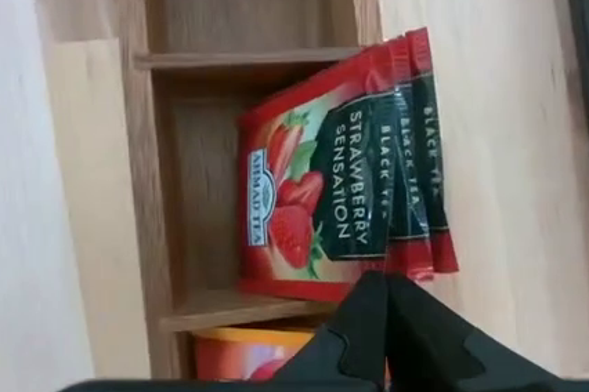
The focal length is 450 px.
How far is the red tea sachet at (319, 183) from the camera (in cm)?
13.5
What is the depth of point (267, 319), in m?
0.136
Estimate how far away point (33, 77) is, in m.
0.168
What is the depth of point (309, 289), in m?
0.134
